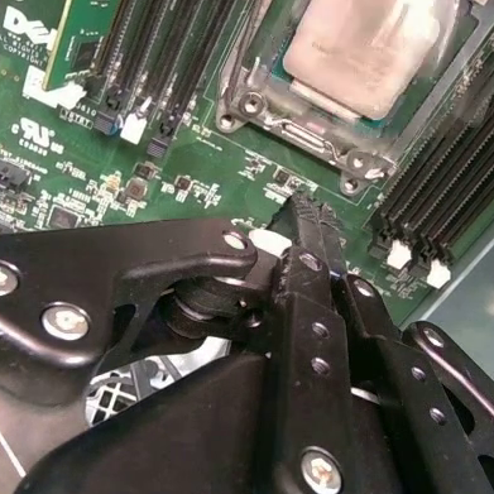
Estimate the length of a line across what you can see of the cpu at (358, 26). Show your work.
Real size ≈ 4.3 cm
Opposite edges: (310, 0), (422, 62)
Size in the image = √((422 - 310)² + (62 - 0)²) = 128 px
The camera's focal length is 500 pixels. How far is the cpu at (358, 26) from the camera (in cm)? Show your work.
Depth = focal length · real size / size in the image = 500 · 4.3 / 128 = 16.8 cm
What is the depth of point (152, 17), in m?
0.17
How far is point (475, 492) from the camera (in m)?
0.07
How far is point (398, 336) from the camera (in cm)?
11.4
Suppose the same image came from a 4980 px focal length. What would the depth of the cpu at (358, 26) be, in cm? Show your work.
Depth = focal length · real size / size in the image = 4980 · 4.3 / 128 = 167.3 cm
